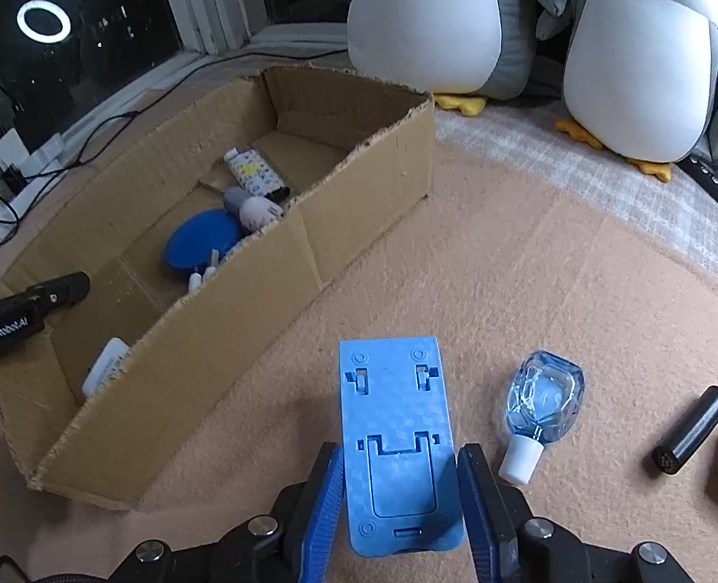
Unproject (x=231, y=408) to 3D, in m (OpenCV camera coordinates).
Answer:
(-0.061, 0.053, 0.167)

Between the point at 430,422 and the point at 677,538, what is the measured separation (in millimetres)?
131

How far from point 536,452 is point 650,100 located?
25.0 cm

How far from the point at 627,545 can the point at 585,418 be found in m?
0.062

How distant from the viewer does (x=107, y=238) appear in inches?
9.19

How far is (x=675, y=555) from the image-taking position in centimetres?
9.2

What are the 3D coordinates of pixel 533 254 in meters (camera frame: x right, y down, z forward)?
(0.095, -0.023, 0.196)

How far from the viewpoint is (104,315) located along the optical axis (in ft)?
0.694

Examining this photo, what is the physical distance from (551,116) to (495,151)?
9.6 cm

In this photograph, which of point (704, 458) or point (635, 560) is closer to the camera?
point (635, 560)

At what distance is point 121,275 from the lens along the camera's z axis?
0.754 feet

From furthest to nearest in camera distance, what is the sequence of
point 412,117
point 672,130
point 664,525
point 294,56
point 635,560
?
1. point 294,56
2. point 672,130
3. point 412,117
4. point 664,525
5. point 635,560

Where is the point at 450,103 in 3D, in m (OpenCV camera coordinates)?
(0.073, -0.164, 0.297)

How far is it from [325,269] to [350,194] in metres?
0.038

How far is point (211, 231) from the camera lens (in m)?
0.216

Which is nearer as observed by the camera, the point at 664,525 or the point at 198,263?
the point at 664,525

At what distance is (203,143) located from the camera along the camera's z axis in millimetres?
263

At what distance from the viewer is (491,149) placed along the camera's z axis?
0.261 metres

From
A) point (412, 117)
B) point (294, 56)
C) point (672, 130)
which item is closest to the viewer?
point (412, 117)

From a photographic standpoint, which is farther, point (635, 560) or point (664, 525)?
point (664, 525)

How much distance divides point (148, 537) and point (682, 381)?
0.902 ft

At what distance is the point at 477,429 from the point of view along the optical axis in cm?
14.6

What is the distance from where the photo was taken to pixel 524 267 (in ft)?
0.628
